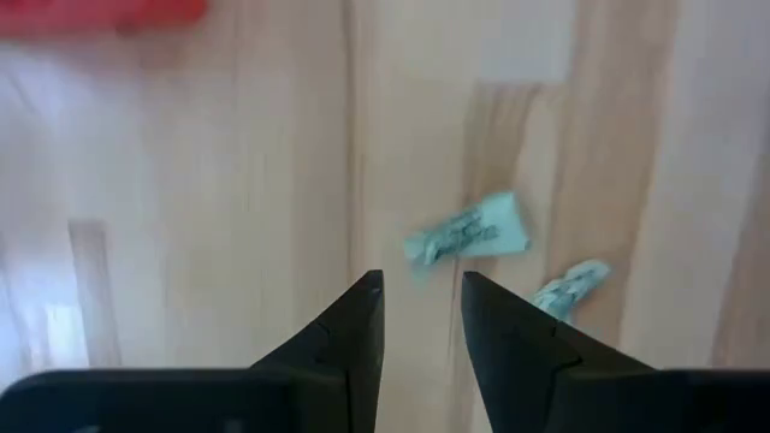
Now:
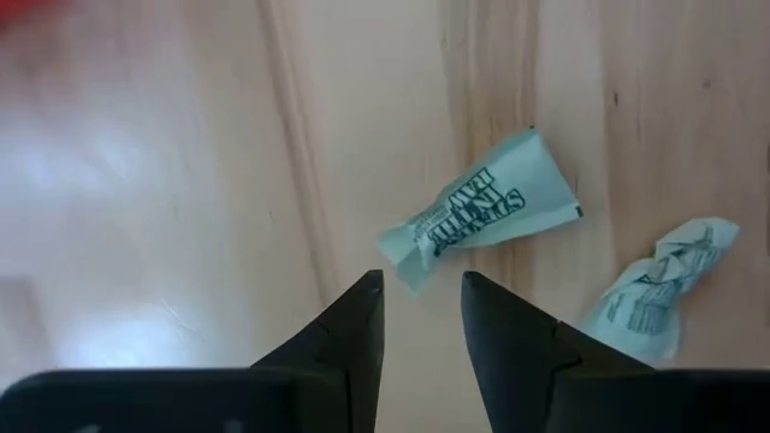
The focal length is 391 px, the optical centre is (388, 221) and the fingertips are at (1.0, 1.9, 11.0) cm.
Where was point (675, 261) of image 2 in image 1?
[575, 282]
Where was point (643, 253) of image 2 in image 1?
[559, 275]
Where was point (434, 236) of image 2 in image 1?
[437, 245]
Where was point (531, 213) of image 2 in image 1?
[499, 241]
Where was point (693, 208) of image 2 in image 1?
[590, 253]
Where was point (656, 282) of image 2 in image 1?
[563, 293]
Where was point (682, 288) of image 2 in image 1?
[575, 299]
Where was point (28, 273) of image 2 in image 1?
[106, 224]
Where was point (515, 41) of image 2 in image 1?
[511, 134]
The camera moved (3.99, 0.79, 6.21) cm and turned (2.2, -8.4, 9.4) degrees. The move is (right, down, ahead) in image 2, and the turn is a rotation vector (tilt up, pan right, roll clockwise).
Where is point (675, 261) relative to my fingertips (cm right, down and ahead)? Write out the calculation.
Match in image 1: (575, 282)
Lens distortion: small
Corrected for the turn = (575, 282) rotated by (-2.2, 8.4, -9.4) degrees = (662, 264)
Disparity in x = 662 - 675 = -13 px
Pixels from centre = 662 - 388 = 274 px
Depth = (focal length · move right - pixels from centre · move ahead) / disparity = (391 · 3.99 - 274 · 6.21) / (-13) = (1560.09 - 1701.54) / (-13) = -141.45 / (-13) = 10.9 cm
Right of the camera = (x - centre x) · depth / focal length = (675 - 388) · 10.9 / 391 = 8.0 cm
Down from the camera = (y - centre y) · depth / focal length = (261 - 221) · 10.9 / 391 = 1.1 cm
Offset = (right, down, depth) - fingertips = (8.0, 1.1, 10.9) - (1.0, 1.9, 11.0) = (7.0, -0.8, -0.1) cm
Between the fingers? no
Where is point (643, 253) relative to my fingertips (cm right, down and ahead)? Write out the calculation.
Match in image 1: (559, 275)
Lens distortion: small
Corrected for the turn = (559, 275) rotated by (-2.2, 8.4, -9.4) degrees = (642, 259)
Disparity in y = 259 - 253 = 6 px, too small to triangulate
Estimated depth ≈ 11.8 cm
Right of the camera = (x - centre x) · depth / focal length = (643 - 388) · 11.8 / 391 = 7.7 cm
Down from the camera = (y - centre y) · depth / focal length = (253 - 221) · 11.8 / 391 = 1.0 cm
Offset = (right, down, depth) - fingertips = (7.7, 1.0, 11.8) - (1.0, 1.9, 11.0) = (6.7, -0.9, 0.8) cm
Between the fingers? no
